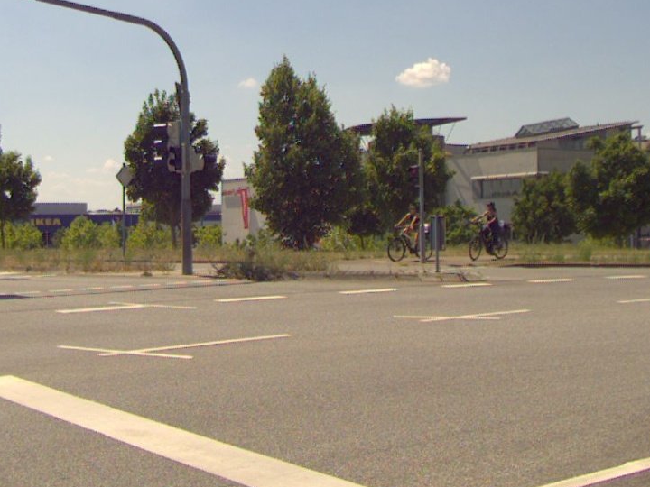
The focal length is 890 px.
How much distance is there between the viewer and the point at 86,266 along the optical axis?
789 inches

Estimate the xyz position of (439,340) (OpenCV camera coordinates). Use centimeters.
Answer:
(120, 102, 1019)

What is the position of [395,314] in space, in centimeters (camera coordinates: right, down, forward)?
(93, 93, 1269)

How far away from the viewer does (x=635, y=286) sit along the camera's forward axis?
18.6m

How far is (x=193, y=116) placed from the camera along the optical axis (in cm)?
4579

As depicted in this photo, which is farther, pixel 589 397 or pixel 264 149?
pixel 264 149

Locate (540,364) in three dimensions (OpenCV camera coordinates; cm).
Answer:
(202, 111, 912)

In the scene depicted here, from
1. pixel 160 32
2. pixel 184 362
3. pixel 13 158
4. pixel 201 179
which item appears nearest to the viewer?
pixel 184 362

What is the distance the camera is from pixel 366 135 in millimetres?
47679

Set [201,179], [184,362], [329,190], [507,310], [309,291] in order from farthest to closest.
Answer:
1. [201,179]
2. [329,190]
3. [309,291]
4. [507,310]
5. [184,362]

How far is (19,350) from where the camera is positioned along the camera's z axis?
8343 millimetres

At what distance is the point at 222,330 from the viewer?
33.6 feet

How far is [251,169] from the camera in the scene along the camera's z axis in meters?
38.8

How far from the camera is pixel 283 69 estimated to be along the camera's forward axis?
1576 inches

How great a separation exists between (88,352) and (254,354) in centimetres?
162

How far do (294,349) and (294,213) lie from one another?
30.3 m

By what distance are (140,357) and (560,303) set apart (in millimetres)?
8520

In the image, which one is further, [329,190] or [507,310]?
[329,190]

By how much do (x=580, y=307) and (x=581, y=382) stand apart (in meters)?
6.40

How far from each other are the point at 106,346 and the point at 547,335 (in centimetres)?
527

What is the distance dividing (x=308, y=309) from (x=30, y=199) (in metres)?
45.7

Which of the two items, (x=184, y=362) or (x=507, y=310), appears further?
(x=507, y=310)

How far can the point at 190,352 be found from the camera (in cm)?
871
